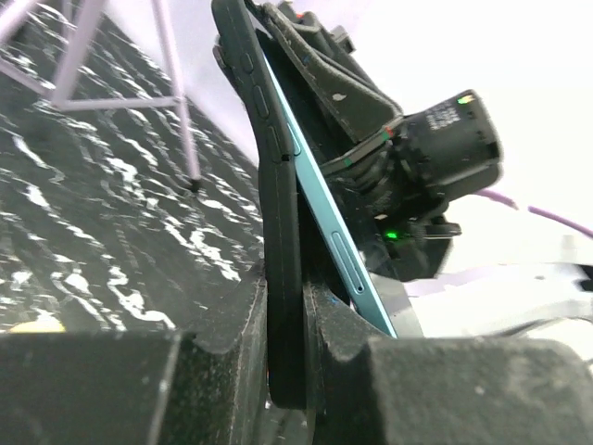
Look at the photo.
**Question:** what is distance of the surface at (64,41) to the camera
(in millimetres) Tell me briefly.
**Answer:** Measured from the camera, the surface at (64,41) is 569 millimetres away.

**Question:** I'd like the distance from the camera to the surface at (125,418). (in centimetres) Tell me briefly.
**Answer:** In camera coordinates, the surface at (125,418) has a depth of 2.9 centimetres.

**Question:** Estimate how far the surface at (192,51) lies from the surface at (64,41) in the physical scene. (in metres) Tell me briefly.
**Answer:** The Euclidean distance from the surface at (64,41) to the surface at (192,51) measures 0.217 metres.

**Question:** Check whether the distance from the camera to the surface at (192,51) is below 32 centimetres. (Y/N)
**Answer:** N.

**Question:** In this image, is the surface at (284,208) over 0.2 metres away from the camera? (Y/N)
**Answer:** N.

